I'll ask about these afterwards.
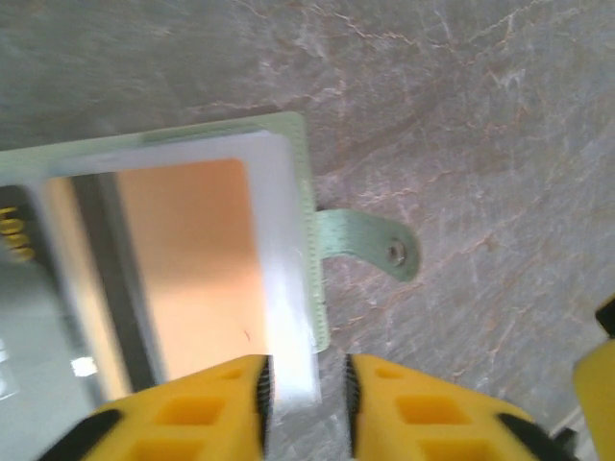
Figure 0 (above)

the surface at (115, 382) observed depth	11.9 centimetres
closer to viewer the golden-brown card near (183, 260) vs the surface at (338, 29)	The golden-brown card near (183, 260)
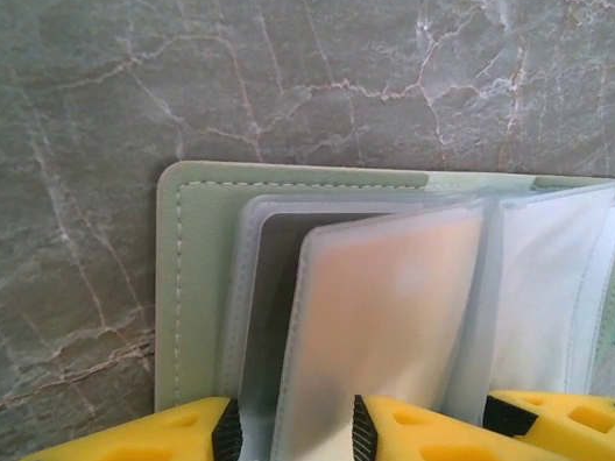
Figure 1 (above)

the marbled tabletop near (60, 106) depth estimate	6.7 centimetres
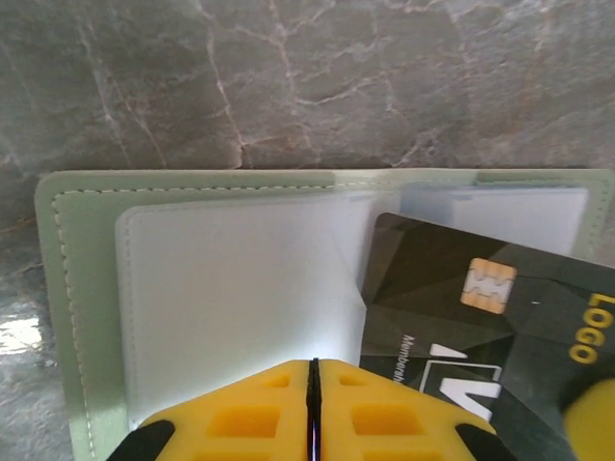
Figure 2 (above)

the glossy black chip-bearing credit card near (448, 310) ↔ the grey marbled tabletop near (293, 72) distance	6.4 centimetres
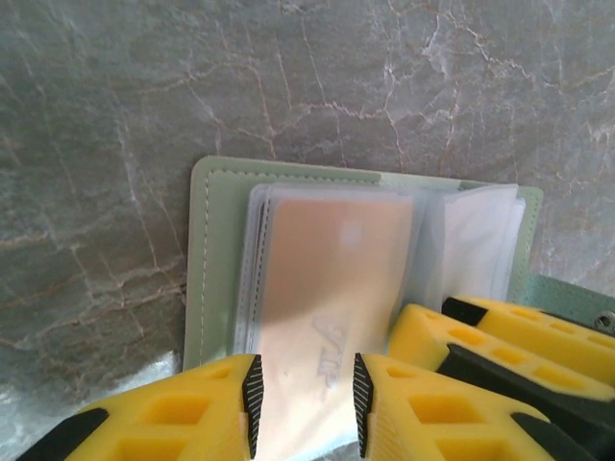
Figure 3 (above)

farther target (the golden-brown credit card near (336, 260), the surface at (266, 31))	The golden-brown credit card near (336, 260)
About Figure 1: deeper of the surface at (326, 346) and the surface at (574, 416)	The surface at (574, 416)
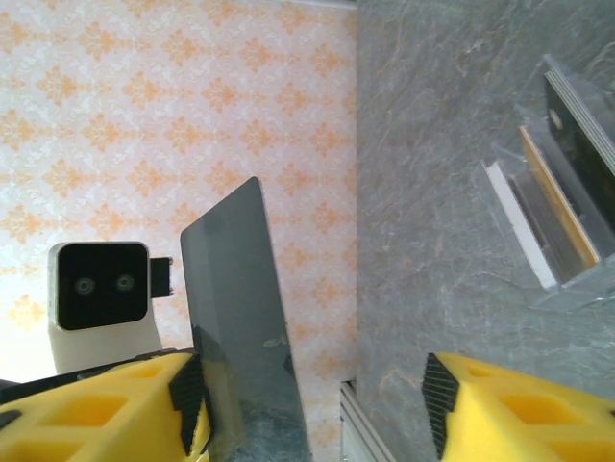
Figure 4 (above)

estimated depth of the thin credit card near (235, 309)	10.1 centimetres
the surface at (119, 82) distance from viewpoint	59.6 centimetres
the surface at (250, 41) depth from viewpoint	64.1 centimetres
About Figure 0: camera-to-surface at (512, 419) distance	6.1 centimetres
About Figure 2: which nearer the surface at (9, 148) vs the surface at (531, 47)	The surface at (9, 148)
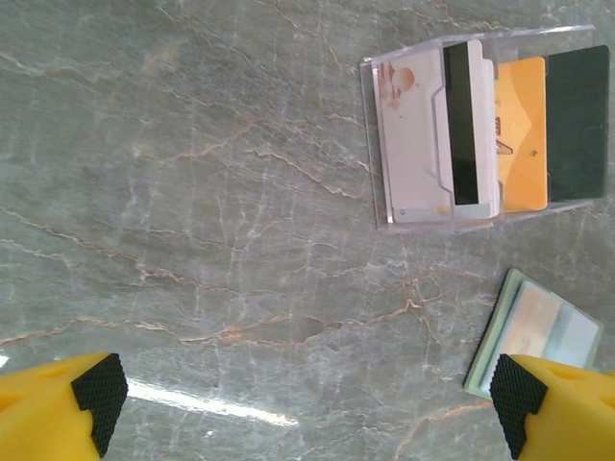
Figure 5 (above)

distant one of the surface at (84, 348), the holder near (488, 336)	The holder near (488, 336)
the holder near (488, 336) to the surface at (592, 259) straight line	15.0 centimetres
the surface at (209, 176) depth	19.2 centimetres
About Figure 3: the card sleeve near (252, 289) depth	10.0 centimetres
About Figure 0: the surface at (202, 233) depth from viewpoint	12.5 centimetres
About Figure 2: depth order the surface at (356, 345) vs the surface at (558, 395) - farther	The surface at (356, 345)
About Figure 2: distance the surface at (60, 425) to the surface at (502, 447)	9.2 centimetres
